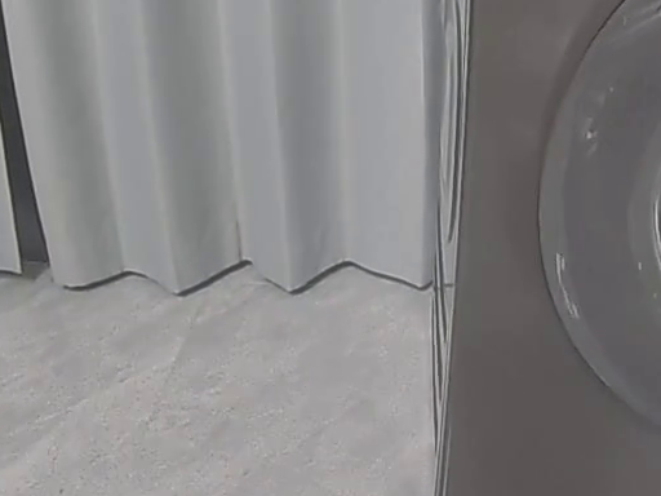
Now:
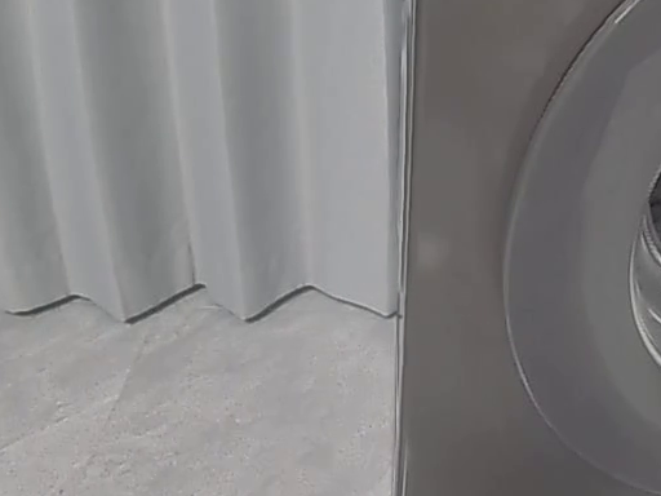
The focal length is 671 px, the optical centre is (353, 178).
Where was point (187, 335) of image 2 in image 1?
[236, 306]
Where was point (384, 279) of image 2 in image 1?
[419, 254]
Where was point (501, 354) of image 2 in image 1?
[538, 286]
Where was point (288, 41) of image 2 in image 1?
[333, 35]
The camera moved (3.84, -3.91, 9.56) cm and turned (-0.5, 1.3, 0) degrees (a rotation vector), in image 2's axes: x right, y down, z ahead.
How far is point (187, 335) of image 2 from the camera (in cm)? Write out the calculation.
Same point in image 1: (236, 306)
Lens distortion: small
Corrected for the turn = (236, 306) rotated by (0.5, -1.3, 0) degrees = (220, 300)
Shift in y = 300 - 335 = -35 px
Pixels from centre = 300 - 178 = 122 px
Depth = (focal length * move down - pixels from centre * move ahead) / shift = (671 * (-3.91) - 122 * 9.56) / (-35) = (-2623.61 - 1166.32) / (-35) = -3789.93 / (-35) = 108.3 cm
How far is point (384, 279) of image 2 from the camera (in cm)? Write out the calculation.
Same point in image 1: (419, 254)
Lens distortion: small
Corrected for the turn = (419, 254) rotated by (0.5, -1.3, 0) degrees = (404, 248)
Shift in y = 248 - 279 = -31 px
Pixels from centre = 248 - 178 = 70 px
Depth = (focal length * move down - pixels from centre * move ahead) / shift = (671 * (-3.91) - 70 * 9.56) / (-31) = (-2623.61 - 669.2) / (-31) = -3292.81 / (-31) = 106.2 cm
